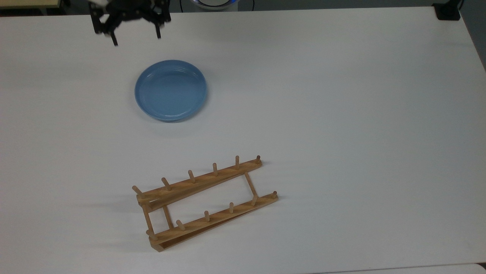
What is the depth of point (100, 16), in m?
0.64
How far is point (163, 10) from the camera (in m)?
0.67
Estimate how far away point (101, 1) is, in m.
0.53
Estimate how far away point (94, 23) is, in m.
0.65
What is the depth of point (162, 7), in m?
0.67
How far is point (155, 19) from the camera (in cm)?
68.4
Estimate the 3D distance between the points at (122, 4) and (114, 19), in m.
0.08
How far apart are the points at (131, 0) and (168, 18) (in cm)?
10.7
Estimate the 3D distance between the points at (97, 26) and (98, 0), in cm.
14.0
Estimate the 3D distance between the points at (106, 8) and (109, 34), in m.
0.06
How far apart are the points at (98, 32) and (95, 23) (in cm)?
2.5
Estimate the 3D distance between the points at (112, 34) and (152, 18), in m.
0.09
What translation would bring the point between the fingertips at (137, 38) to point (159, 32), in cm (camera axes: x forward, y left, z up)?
-0.9, -5.0, 0.9
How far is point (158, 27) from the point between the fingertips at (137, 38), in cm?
5.7
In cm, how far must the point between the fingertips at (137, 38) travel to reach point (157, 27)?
5.7
